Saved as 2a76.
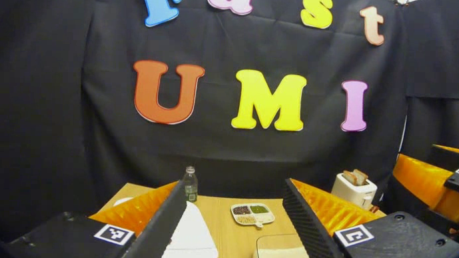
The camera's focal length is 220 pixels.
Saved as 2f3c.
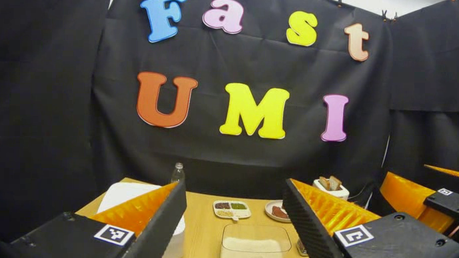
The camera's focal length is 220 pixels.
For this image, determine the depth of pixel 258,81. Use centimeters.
Looks like 103.0 centimeters.
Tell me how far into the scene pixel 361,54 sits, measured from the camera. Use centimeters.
Pixel 361,54 sits about 96.4 centimeters away.
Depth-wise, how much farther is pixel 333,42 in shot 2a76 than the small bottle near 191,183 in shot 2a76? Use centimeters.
I'd say 12.2 centimeters.
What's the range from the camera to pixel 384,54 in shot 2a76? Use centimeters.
I'd estimate 83.0 centimeters.
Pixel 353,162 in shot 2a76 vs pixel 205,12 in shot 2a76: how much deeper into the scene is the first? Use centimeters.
Pixel 353,162 in shot 2a76 sits 18.6 centimeters further back.
